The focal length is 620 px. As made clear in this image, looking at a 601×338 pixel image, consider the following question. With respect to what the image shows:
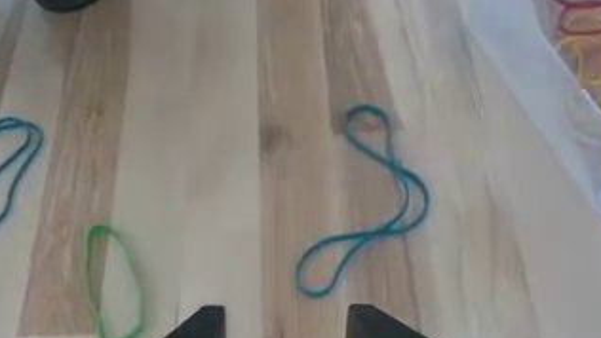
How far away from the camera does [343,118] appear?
377 mm

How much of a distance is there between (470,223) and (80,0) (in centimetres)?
31.3

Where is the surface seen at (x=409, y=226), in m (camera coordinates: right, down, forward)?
(0.057, 0.031, 0.333)

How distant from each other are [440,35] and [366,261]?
0.538ft

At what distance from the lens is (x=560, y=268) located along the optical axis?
31.5 centimetres

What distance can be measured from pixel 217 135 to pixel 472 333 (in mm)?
182

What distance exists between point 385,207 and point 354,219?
0.058 feet

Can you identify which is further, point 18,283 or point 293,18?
point 293,18

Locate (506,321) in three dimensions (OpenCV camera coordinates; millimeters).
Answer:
(97, 73, 301)

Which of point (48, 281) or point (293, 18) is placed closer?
point (48, 281)

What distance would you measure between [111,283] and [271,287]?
0.09 metres

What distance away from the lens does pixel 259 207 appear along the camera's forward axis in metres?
0.35

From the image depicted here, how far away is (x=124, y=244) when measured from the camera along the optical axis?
0.34m

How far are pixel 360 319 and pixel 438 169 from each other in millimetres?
257

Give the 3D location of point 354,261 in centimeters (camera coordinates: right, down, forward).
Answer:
(2.7, 4.8, 32.4)

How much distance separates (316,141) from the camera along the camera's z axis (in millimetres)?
369

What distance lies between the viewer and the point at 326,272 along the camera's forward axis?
322 mm

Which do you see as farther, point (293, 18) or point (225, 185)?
point (293, 18)

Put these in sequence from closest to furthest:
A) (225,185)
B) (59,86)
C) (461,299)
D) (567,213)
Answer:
(461,299) < (567,213) < (225,185) < (59,86)

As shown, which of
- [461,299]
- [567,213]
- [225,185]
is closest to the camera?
[461,299]

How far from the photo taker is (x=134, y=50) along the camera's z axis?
424mm

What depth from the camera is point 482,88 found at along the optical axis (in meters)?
0.38

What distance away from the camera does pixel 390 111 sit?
377 millimetres
